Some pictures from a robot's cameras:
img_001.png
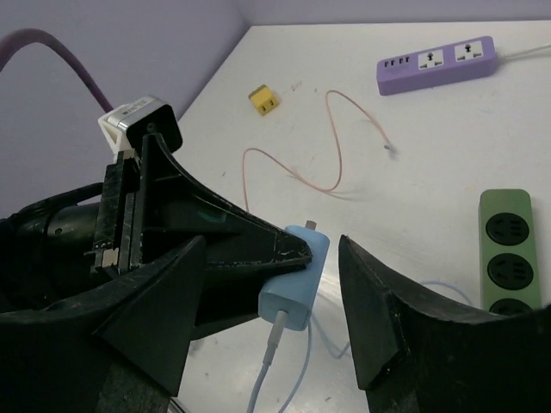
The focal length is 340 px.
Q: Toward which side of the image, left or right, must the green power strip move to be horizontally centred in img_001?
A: left
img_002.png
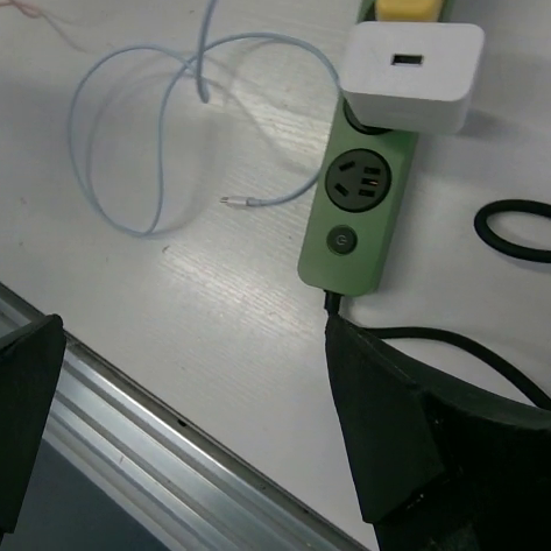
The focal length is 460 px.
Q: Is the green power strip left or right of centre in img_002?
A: right
